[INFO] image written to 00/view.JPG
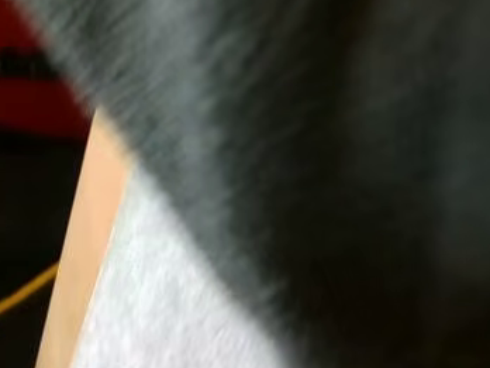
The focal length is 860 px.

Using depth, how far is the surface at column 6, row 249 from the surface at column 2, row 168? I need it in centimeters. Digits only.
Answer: 11.1
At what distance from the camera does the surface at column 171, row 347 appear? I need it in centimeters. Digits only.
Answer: 32.6
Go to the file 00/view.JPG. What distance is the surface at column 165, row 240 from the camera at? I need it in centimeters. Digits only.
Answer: 32.9
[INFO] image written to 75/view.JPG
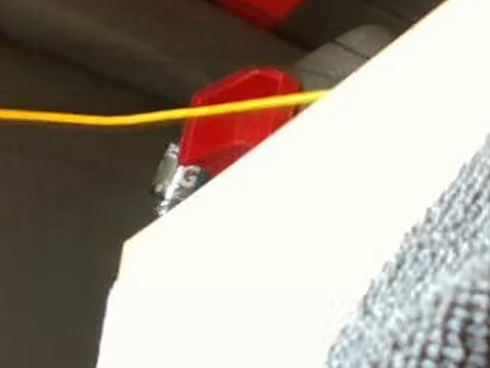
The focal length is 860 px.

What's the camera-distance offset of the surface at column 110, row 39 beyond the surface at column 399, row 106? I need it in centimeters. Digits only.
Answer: 73.5
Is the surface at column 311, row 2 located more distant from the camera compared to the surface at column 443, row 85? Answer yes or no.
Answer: Yes
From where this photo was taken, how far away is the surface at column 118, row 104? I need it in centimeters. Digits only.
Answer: 125.6
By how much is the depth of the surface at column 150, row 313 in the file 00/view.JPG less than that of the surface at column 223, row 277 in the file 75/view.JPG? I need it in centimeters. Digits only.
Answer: 20.1
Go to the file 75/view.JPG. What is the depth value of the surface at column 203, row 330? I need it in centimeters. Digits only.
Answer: 54.7
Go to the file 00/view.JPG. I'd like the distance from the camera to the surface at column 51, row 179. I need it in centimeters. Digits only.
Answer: 119.5
